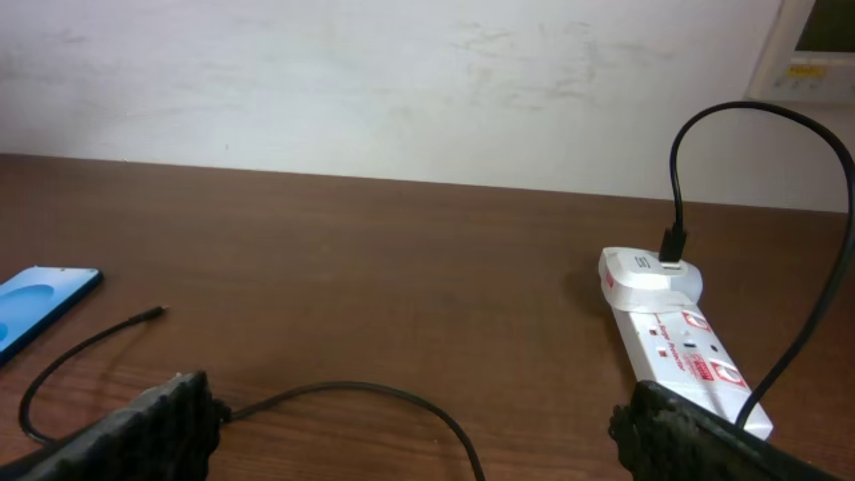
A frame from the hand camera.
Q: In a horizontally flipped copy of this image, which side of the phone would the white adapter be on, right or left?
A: Left
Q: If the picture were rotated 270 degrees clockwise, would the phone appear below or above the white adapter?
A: Below
